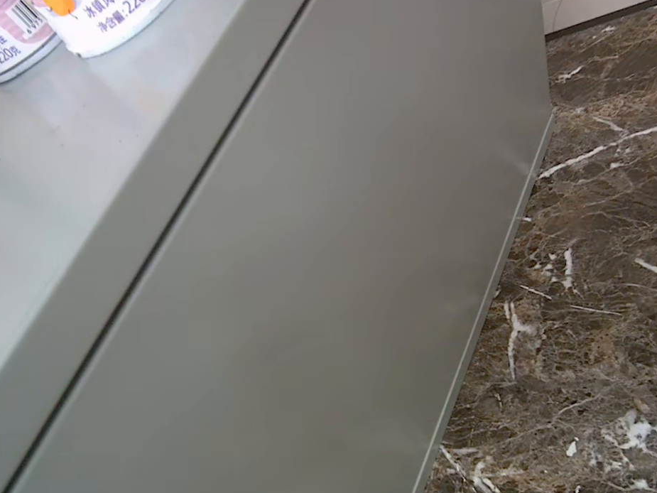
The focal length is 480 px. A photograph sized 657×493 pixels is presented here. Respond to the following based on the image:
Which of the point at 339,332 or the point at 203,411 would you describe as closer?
the point at 203,411

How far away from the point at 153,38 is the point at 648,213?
0.430m

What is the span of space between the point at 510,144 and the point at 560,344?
169 millimetres

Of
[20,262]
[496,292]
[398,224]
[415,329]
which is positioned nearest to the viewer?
[20,262]

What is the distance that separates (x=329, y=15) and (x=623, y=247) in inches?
13.89

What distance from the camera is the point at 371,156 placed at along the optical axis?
246 mm

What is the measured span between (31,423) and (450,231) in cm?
28.0

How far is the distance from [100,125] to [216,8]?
55 millimetres

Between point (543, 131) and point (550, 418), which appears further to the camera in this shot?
point (543, 131)

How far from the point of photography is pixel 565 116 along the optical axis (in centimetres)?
52.1

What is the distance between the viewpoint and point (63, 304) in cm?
13.2

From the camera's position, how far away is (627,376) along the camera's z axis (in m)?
0.364

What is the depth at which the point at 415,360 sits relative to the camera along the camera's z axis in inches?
13.10

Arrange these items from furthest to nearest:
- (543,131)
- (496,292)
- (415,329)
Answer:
(543,131) → (496,292) → (415,329)

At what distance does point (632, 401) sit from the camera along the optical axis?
13.87 inches

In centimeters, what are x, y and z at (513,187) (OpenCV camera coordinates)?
(17.7, -5.1, 45.1)

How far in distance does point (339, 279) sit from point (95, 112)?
124mm

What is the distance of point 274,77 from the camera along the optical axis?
18.3 cm

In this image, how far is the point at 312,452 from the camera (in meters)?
0.244

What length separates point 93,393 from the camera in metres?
0.142

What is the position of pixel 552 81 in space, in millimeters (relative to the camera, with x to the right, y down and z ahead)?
(259, -176, 557)

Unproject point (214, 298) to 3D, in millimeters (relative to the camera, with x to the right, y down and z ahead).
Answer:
(-41, 18, 174)
